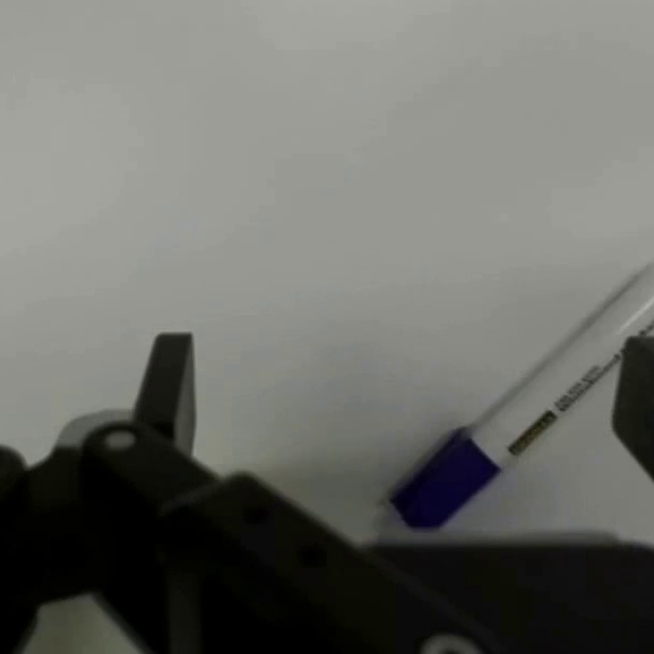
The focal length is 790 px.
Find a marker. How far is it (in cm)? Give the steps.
Pixel: (476, 452)
Endpoints: (532, 370), (568, 412)
Apparent span = sqrt((568 - 532)**2 + (412 - 370)**2) = 55 px
True span ~ 1.8 cm
Distance = focal length * true span / apparent span = 790 * 1.8 / 55 = 25.9 cm
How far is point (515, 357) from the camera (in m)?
0.282
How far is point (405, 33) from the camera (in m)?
0.272
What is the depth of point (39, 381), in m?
0.292
